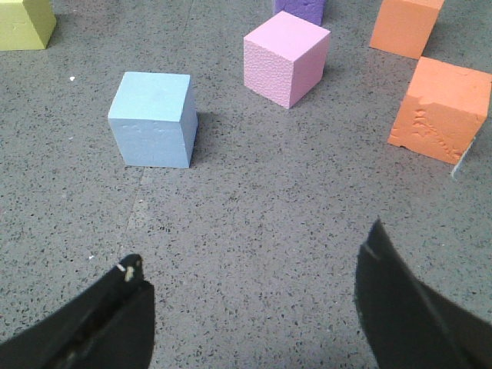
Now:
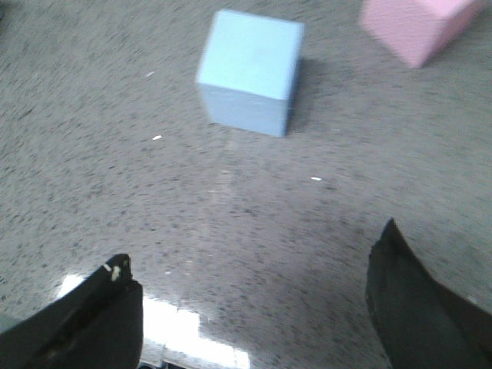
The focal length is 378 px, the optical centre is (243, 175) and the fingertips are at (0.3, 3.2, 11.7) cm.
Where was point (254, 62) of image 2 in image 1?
[155, 100]
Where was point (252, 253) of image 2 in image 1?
[168, 261]
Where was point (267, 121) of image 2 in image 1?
[173, 150]
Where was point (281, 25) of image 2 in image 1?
[176, 76]
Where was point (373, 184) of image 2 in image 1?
[267, 190]
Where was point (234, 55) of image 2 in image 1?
[138, 97]
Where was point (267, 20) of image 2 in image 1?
[165, 74]
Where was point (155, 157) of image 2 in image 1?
[75, 199]
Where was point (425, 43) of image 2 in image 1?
[290, 86]
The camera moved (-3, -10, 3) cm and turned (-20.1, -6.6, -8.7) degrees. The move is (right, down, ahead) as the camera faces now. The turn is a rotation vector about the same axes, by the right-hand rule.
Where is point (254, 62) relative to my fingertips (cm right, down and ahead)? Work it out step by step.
Match in image 1: (155, 100)
Lens distortion: small
Without the rotation = (155, 100) rotated by (20.1, 6.6, 8.7) degrees = (215, -63)
Parallax in y = -63 - 62 = -125 px
Pixels from centre = -63 - 175 = -238 px
Depth = (focal length * move down - pixels from centre * move ahead) / parallax = (378 * (-10) - (-238) * 3) / (-125) = (-3780 - (-714)) / (-125) = -3066 / (-125) = 24.5 cm
Right of the camera = (x - centre x) * depth / focal length = (254 - 243) * 24.5 / 378 = 0.7 cm
Down from the camera = (y - centre y) * depth / focal length = (62 - 175) * 24.5 / 378 = -7.3 cm
Offset = (right, down, depth) - fingertips = (0.7, -7.3, 24.5) - (0.3, 3.2, 11.7) = (0.4, -10.5, 12.8) cm
If I closed now, would that point be between the fingertips? no
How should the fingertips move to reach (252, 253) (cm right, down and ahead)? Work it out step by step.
Match in image 1: (168, 261)
Lens distortion: small
Without the rotation = (168, 261) rotated by (20.1, 6.6, 8.7) degrees = (212, 118)
Parallax in y = 118 - 253 = -135 px
Pixels from centre = 118 - 175 = -57 px
Depth = (focal length * move down - pixels from centre * move ahead) / parallax = (378 * (-10) - (-57) * 3) / (-135) = (-3780 - (-171)) / (-135) = -3609 / (-135) = 26.7 cm
Right of the camera = (x - centre x) * depth / focal length = (252 - 243) * 26.7 / 378 = 0.6 cm
Down from the camera = (y - centre y) * depth / focal length = (253 - 175) * 26.7 / 378 = 5.5 cm
Offset = (right, down, depth) - fingertips = (0.6, 5.5, 26.7) - (0.3, 3.2, 11.7) = (0.3, 2.3, 15.0) cm
If I closed now, would that point be between the fingertips? no
